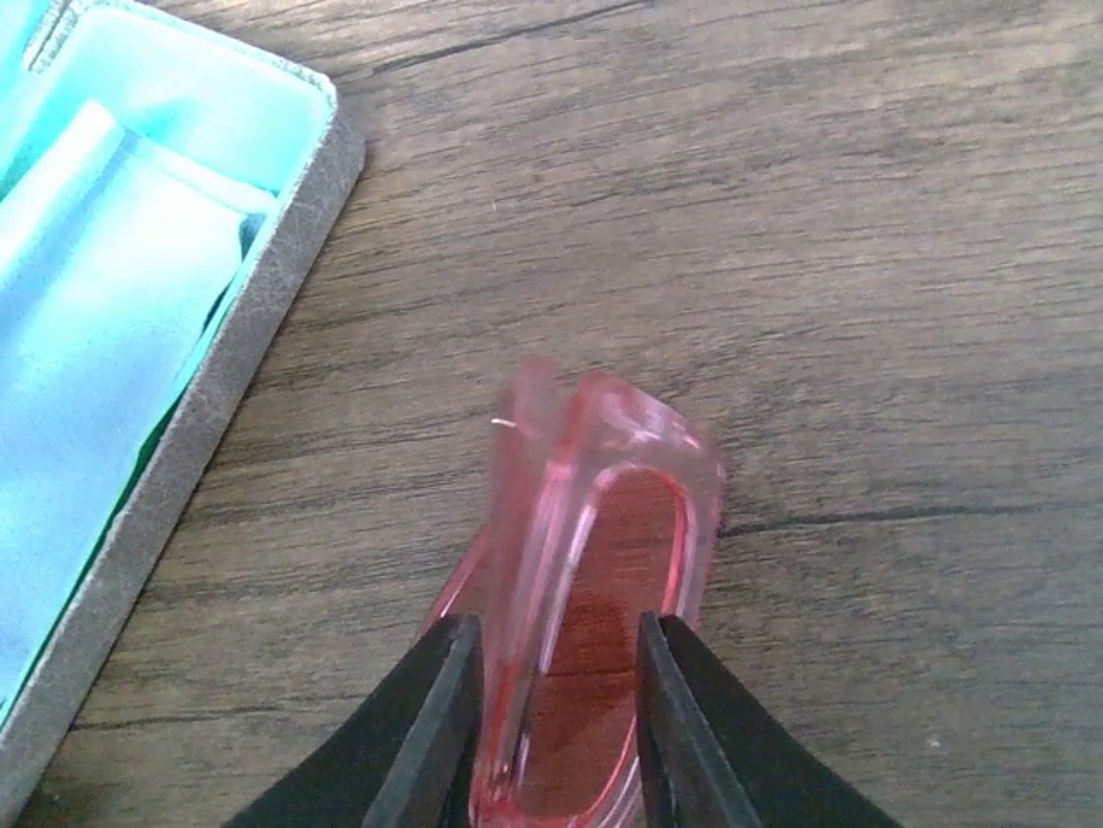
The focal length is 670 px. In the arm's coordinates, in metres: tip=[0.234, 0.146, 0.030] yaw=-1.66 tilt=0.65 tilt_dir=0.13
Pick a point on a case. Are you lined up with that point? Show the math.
Case: at (181, 164)
Going straight down, the gripper lands at: (577, 639)
Offset right in the picture ≈ -0.083 m
Offset up in the picture ≈ 0.093 m
Picture right, in the arm's axes = (cos(yaw), sin(yaw)) = (cos(-1.66), sin(-1.66)) = (-0.089, -0.996)
Picture up, in the arm's axes = (-sin(yaw), cos(yaw)) = (0.996, -0.089)
Move = offset right × picture right + offset up × picture up = -0.083 × (-0.089, -0.996) + 0.093 × (0.996, -0.089) = (0.100, 0.074) m
Goal = tip + move = (0.234, 0.146) + (0.100, 0.074) = (0.334, 0.220) m
Distance to move = √(0.100² + 0.074²) = 0.124 m
Lined up (within 0.02 m)? 0.124 ≥ 0.02, so no
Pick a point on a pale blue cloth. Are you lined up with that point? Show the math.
Pale blue cloth: at (124, 240)
Going straight down, the gripper lands at: (577, 639)
Offset right in the picture ≈ -0.091 m
Offset up in the picture ≈ 0.076 m
Picture right, in the arm's axes = (cos(yaw), sin(yaw)) = (cos(-1.66), sin(-1.66)) = (-0.089, -0.996)
Picture up, in the arm's axes = (-sin(yaw), cos(yaw)) = (0.996, -0.089)
Move = offset right × picture right + offset up × picture up = -0.091 × (-0.089, -0.996) + 0.076 × (0.996, -0.089) = (0.084, 0.084) m
Goal = tip + move = (0.234, 0.146) + (0.084, 0.084) = (0.318, 0.230) m
Distance to move = √(0.084² + 0.084²) = 0.119 m
Lined up (within 0.02 m)? 0.119 ≥ 0.02, so no
